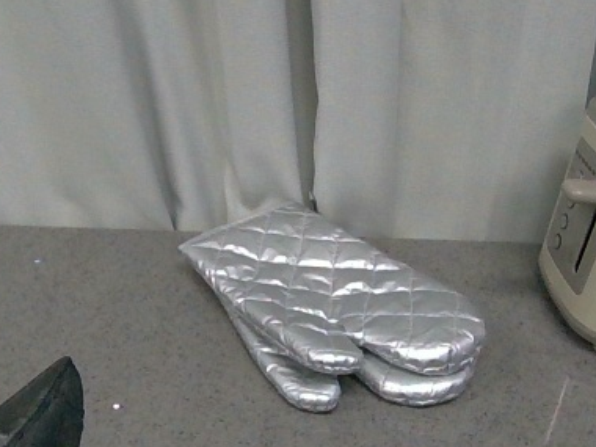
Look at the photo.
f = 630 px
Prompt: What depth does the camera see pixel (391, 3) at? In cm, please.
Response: Approximately 55.8 cm.

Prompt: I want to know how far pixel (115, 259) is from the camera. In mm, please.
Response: It's 635 mm away.

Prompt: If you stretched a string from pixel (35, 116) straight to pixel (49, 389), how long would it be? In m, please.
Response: Roughly 0.599 m in a straight line.

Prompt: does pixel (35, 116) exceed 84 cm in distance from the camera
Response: no

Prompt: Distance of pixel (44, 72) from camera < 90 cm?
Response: yes

